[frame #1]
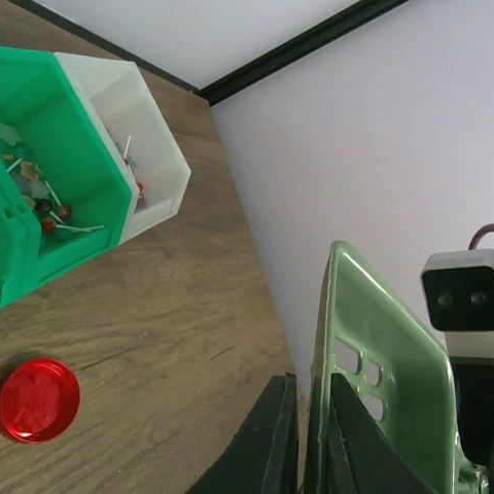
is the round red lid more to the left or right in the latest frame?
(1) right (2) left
2
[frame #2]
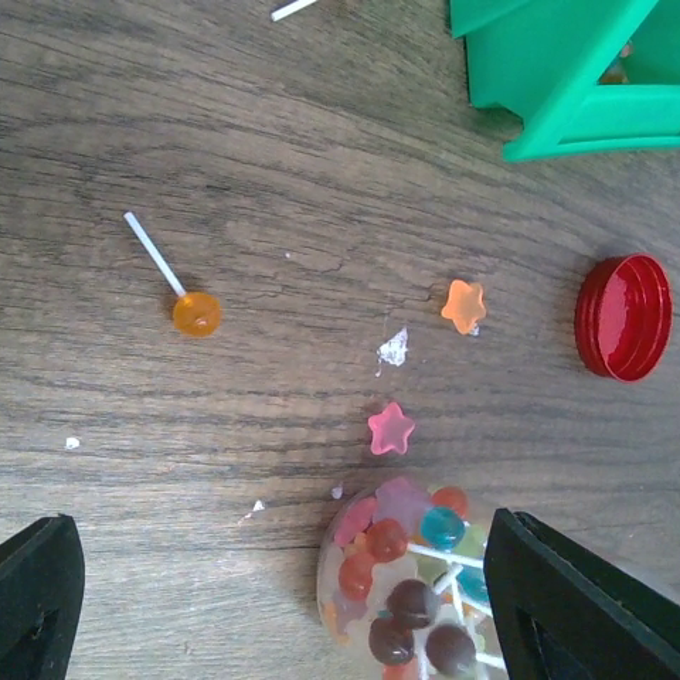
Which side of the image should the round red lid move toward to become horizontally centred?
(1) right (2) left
2
